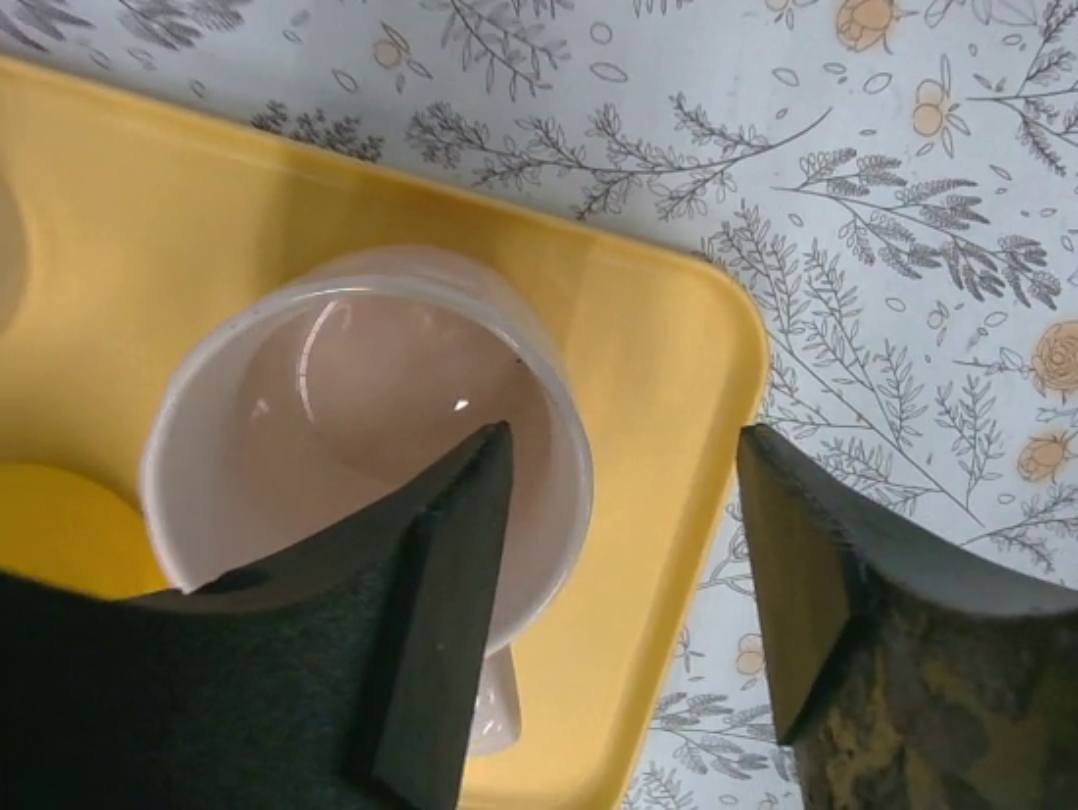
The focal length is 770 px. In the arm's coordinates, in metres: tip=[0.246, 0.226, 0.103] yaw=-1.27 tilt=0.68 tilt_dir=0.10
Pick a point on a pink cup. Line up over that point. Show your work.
Pink cup: at (357, 438)
Going straight down, the gripper lands at: (579, 342)
Offset right in the image ≈ -0.069 m
Offset up in the image ≈ -0.028 m
Image right, in the arm's axes = (cos(yaw), sin(yaw)) = (cos(-1.27), sin(-1.27)) = (0.296, -0.955)
Image up, in the arm's axes = (-sin(yaw), cos(yaw)) = (0.955, 0.296)
Move = offset right × image right + offset up × image up = -0.069 × (0.296, -0.955) + (-0.028) × (0.955, 0.296) = (-0.047, 0.058) m
Goal = tip + move = (0.246, 0.226) + (-0.047, 0.058) = (0.199, 0.284) m
Distance to move = √((-0.047)² + 0.058²) = 0.075 m
Lined up before the move (within 0.02 m)? 0.075 ≥ 0.02, so no
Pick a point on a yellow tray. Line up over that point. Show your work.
Yellow tray: at (651, 359)
Going straight down, the gripper lands at: (579, 342)
Offset right in the image ≈ 0.023 m
Offset up in the image ≈ -0.007 m
Image right, in the arm's axes = (cos(yaw), sin(yaw)) = (cos(-1.27), sin(-1.27)) = (0.296, -0.955)
Image up, in the arm's axes = (-sin(yaw), cos(yaw)) = (0.955, 0.296)
Move = offset right × image right + offset up × image up = 0.023 × (0.296, -0.955) + (-0.007) × (0.955, 0.296) = (0.000, -0.024) m
Goal = tip + move = (0.246, 0.226) + (0.000, -0.024) = (0.246, 0.202) m
Distance to move = √(0.000² + (-0.024)²) = 0.024 m
Lined up before the move (within 0.02 m)? 0.024 ≥ 0.02, so no
